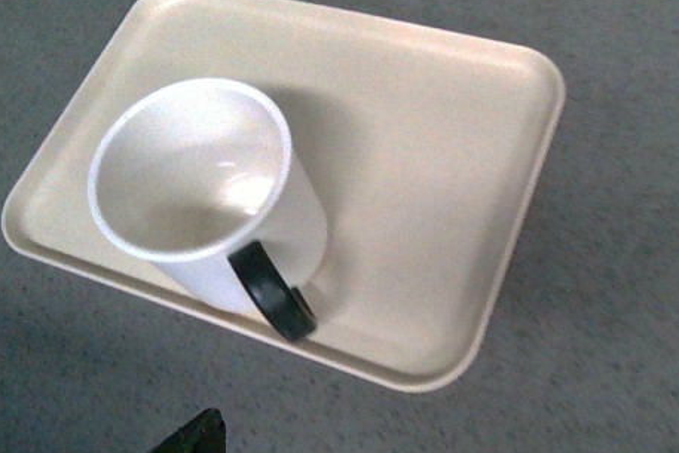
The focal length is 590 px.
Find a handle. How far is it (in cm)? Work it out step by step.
Position in the image: (281, 303)
Edges: (239, 249), (306, 335)
Size in the image = sqrt((306 - 239)^2 + (335 - 249)^2) = 109 px
True size: about 4.9 cm
Distance from the camera = focal length * true size / size in the image = 590 * 4.9 / 109 = 26.5 cm
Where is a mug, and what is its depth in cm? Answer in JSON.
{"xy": [202, 192], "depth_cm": 34.3}
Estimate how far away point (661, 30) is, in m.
0.377
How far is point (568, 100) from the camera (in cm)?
36.4
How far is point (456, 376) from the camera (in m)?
0.304
